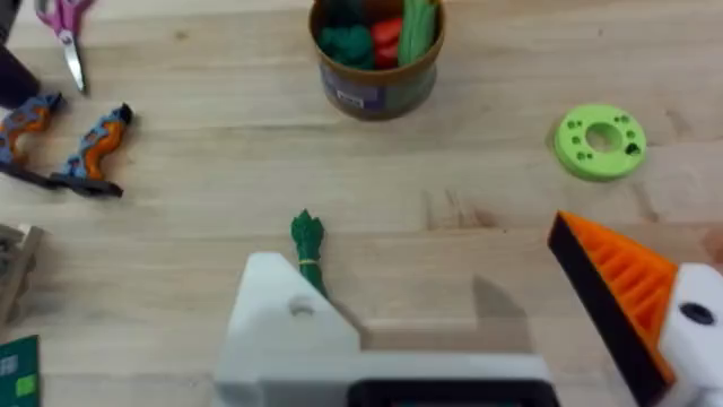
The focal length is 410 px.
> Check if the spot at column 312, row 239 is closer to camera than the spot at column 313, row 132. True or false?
True.
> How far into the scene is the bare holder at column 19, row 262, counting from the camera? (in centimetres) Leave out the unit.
43.6
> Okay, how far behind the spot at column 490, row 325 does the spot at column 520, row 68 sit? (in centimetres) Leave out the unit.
10.1
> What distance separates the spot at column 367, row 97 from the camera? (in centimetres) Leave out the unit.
43.4
